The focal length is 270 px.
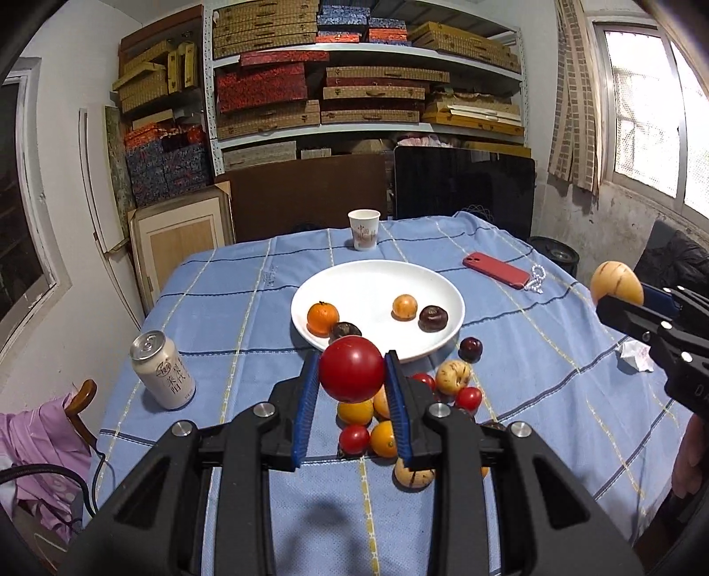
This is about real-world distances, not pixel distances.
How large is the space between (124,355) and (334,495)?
1.542 meters

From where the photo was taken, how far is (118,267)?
1094 millimetres

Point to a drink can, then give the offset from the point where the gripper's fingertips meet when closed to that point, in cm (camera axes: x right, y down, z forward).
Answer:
(162, 377), offset (-21.4, 6.2, 11.6)

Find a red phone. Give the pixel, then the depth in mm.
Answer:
[496, 270], 510 mm

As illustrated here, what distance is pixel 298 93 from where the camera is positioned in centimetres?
100.3

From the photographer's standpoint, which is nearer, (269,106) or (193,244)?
(269,106)

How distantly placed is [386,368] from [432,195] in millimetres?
1416

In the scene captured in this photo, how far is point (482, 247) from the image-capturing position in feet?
2.003

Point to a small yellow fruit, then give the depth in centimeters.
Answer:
[404, 306], 39.1 centimeters

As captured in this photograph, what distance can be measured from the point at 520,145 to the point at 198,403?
6.755 feet

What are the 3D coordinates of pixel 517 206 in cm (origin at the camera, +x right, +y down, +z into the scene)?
(107.0, -54.8, 144.8)

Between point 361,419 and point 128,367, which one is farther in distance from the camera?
point 128,367

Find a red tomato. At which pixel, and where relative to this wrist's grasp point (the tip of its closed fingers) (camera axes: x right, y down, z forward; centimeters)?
(352, 369), offset (0.1, -0.3, -2.2)

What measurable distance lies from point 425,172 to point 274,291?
3.695 feet

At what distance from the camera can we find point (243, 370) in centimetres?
33.5

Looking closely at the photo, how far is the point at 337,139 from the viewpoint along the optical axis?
130.2 centimetres

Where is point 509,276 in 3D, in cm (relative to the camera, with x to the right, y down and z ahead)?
(32.2, -3.2, 48.6)

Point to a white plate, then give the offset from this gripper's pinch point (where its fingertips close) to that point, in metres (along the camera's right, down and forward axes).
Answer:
[377,277], offset (0.049, -0.061, 0.360)

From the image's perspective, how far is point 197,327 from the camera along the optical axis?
40.8cm

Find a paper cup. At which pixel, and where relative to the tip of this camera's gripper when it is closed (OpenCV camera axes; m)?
(364,229), offset (0.030, -0.173, 0.460)

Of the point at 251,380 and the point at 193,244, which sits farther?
the point at 193,244

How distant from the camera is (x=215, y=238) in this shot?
124.7 centimetres

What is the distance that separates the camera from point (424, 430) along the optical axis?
6.7 cm
